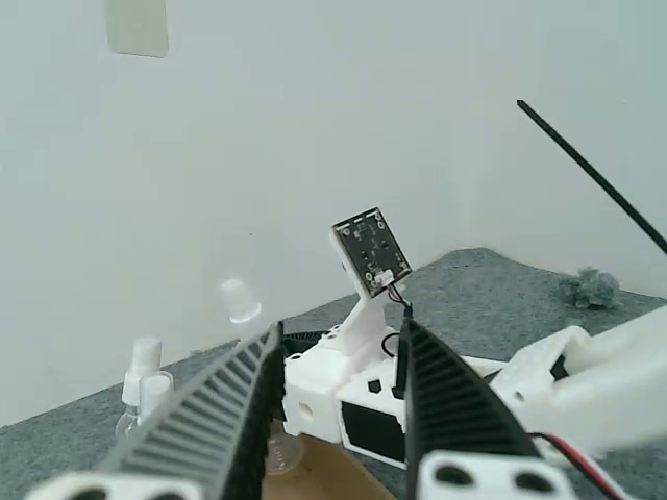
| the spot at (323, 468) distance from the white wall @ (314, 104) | 43 cm |
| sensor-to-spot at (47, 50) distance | 41 cm |
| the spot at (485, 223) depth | 83 cm |
